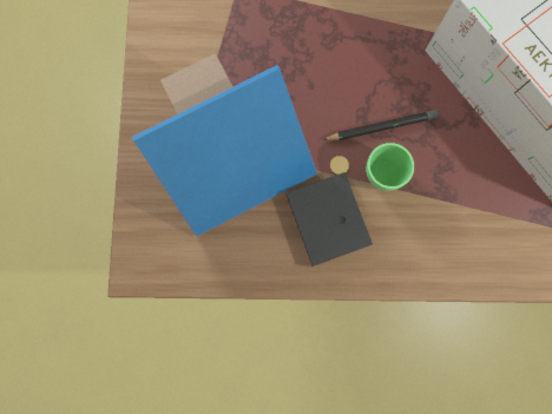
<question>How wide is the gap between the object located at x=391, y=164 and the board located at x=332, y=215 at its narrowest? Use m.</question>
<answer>0.023 m.</answer>
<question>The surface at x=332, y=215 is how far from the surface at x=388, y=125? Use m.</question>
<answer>0.134 m.</answer>
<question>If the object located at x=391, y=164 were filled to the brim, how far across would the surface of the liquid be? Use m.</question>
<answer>0.048 m.</answer>
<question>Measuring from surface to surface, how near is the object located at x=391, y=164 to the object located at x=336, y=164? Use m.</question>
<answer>0.024 m.</answer>
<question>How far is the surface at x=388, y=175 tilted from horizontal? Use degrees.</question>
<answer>0°.</answer>
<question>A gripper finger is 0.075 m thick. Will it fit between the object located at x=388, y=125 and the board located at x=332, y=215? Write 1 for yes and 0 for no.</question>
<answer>0</answer>
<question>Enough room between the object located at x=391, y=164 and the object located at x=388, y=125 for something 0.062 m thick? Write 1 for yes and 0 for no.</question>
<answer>0</answer>
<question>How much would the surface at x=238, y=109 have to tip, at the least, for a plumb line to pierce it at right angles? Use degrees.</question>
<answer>56°.</answer>
